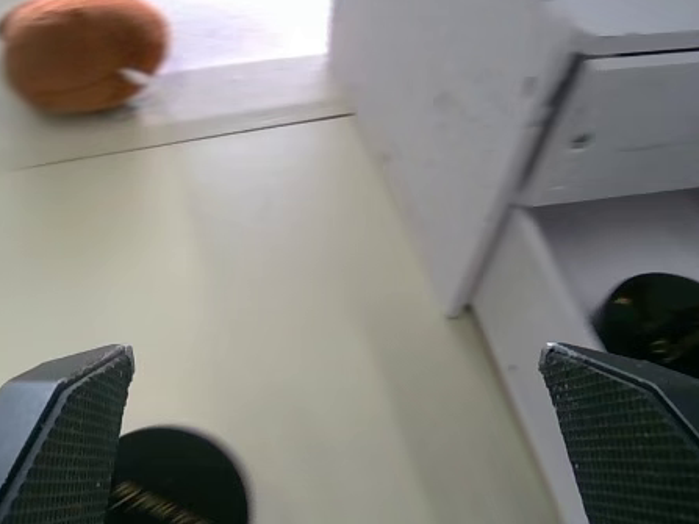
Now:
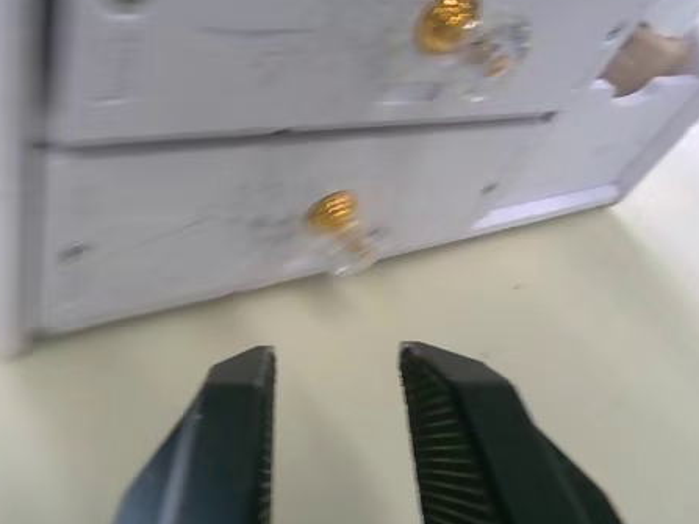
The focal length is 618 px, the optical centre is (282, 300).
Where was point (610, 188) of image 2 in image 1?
out of view
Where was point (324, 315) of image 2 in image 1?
hidden
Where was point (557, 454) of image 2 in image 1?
on the gripper
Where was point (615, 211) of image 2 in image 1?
out of view
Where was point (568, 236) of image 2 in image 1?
out of view
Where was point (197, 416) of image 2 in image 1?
on the gripper
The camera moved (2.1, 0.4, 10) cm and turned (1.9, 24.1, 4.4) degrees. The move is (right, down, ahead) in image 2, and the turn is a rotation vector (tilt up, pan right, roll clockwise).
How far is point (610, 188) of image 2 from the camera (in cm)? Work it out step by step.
In image 1: out of view, so can't triangulate
Depth by eye ≈ 26.7 cm
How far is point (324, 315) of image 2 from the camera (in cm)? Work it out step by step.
In image 1: hidden, so can't triangulate
Depth by eye ≈ 17.4 cm
